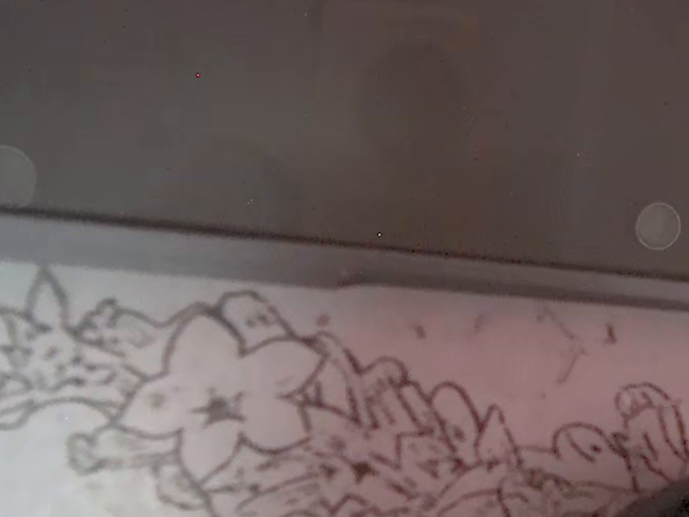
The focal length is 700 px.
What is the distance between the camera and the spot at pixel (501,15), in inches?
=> 2.7
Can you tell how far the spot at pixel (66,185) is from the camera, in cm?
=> 7.8
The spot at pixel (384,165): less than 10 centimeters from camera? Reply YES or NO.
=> YES.
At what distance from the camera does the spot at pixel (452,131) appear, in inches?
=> 2.9
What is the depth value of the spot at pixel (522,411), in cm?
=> 8.6
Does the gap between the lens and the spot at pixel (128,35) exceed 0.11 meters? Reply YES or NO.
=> NO.
